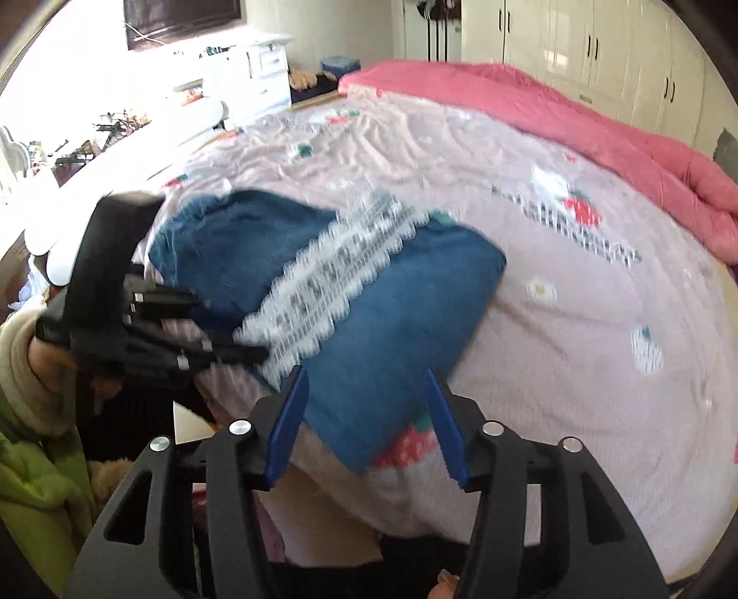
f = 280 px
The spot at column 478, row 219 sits 32.7 cm from the camera.
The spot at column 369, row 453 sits 15.8 cm from the camera.
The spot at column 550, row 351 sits 20.0 cm from the camera.
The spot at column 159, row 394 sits 30.5 cm from the camera.
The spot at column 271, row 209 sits 31.4 cm from the camera.
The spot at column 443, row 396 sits 9.5 cm from the camera.
